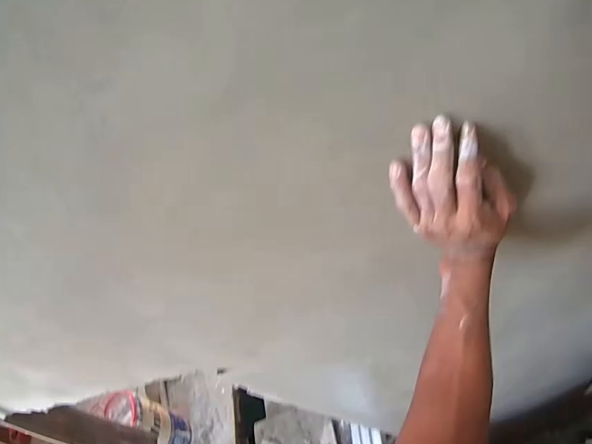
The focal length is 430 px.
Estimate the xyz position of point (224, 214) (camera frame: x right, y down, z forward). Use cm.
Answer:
(-6.6, -0.7, 39.2)

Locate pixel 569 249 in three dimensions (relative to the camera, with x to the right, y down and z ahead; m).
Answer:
(0.402, 0.048, 0.549)

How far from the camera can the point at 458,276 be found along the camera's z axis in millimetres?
409

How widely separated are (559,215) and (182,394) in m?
1.97

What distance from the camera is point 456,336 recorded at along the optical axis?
0.39 m

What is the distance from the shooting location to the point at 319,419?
159.5 cm

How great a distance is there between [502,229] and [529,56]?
6.53 inches

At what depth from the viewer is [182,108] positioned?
308mm

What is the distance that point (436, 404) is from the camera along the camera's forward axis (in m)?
0.36

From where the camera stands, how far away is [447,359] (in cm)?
38.8

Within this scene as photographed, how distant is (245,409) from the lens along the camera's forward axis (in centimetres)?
177.5

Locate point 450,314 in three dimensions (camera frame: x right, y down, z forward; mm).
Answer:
(152, 95, 406)

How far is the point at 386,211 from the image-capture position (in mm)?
404

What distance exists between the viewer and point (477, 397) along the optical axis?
36.8 centimetres
